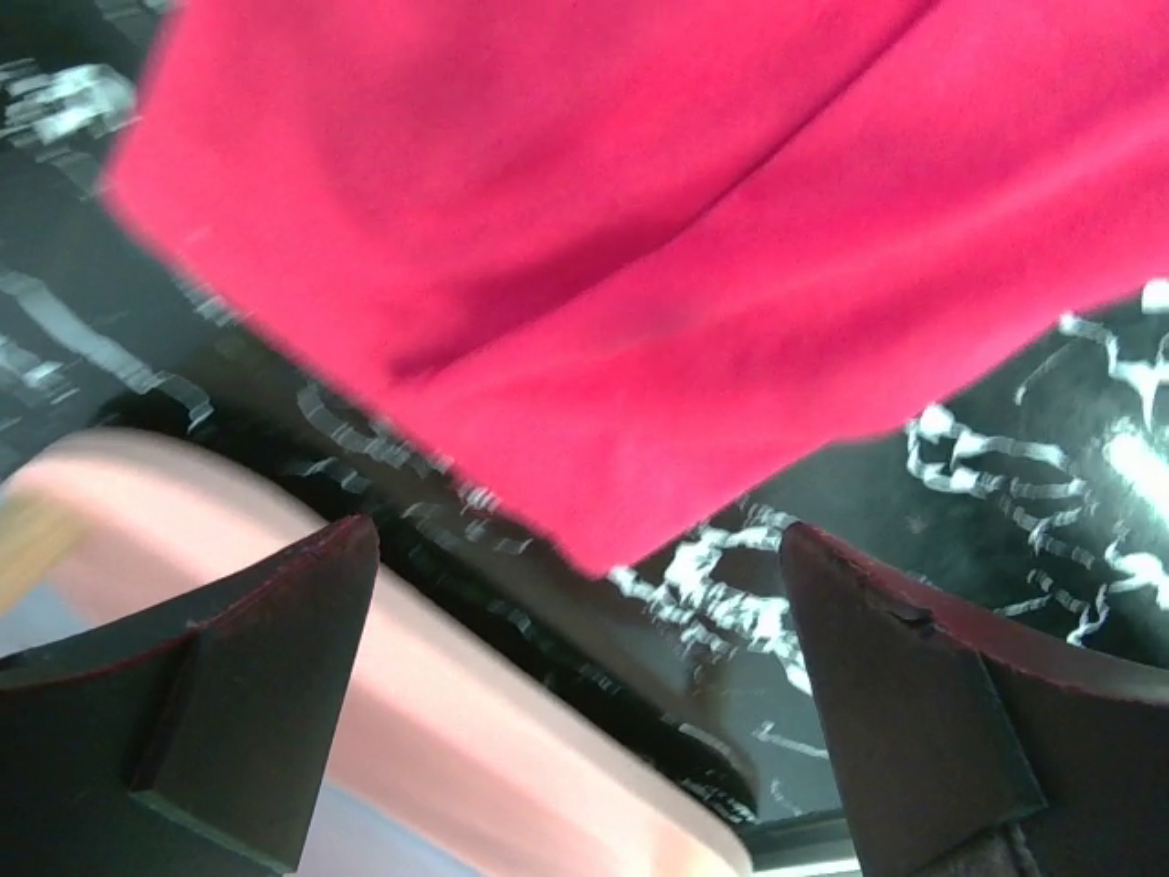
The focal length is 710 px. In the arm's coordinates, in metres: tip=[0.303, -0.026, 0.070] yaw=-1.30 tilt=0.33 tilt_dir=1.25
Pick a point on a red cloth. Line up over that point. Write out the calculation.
Red cloth: at (634, 251)
Going straight down, the gripper lands at: (629, 411)
Offset right in the image ≈ -0.003 m
Offset up in the image ≈ 0.038 m
Image right, in the arm's axes = (cos(yaw), sin(yaw)) = (cos(-1.30), sin(-1.30)) = (0.267, -0.964)
Image up, in the arm's axes = (-sin(yaw), cos(yaw)) = (0.964, 0.267)
Move = offset right * image right + offset up * image up = -0.003 * (0.267, -0.964) + 0.038 * (0.964, 0.267) = (0.036, 0.013) m
Goal = tip + move = (0.303, -0.026) + (0.036, 0.013) = (0.339, -0.013) m
Distance to move = sqrt(0.036^2 + 0.013^2) = 0.038 m
Lined up to begin with (within 0.02 m)? 0.038 >= 0.02, so no
